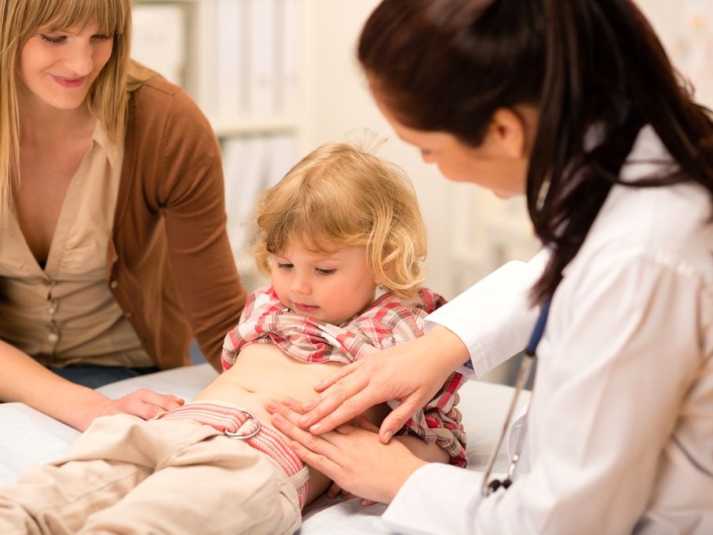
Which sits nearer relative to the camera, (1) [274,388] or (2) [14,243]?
(1) [274,388]

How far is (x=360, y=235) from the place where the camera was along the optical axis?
1.51m

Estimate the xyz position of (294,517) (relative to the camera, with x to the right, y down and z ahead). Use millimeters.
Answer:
(-86, 346, 1285)

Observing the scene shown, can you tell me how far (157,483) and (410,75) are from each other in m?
0.59

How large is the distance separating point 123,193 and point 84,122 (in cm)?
16

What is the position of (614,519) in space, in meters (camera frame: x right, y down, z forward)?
(0.28, 0.28, 1.01)

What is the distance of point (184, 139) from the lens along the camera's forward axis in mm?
1811

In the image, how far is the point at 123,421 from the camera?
125 centimetres

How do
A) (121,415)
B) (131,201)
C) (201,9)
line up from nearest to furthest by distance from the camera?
(121,415), (131,201), (201,9)

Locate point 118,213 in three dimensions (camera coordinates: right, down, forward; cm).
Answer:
(-47, -11, 183)

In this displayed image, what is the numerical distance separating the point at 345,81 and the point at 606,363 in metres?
3.02

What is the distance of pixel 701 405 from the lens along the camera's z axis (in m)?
1.01

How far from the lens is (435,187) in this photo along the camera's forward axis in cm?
357

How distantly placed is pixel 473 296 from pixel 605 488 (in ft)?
1.91

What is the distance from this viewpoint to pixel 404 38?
1.01m

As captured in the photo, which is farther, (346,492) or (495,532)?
(346,492)

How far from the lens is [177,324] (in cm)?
212

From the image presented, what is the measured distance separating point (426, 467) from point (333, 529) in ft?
0.56

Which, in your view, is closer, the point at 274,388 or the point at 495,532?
the point at 495,532

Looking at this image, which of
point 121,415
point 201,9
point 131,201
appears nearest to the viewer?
point 121,415

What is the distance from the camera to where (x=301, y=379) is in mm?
1477

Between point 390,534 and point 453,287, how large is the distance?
7.55 ft

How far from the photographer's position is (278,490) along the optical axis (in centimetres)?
127
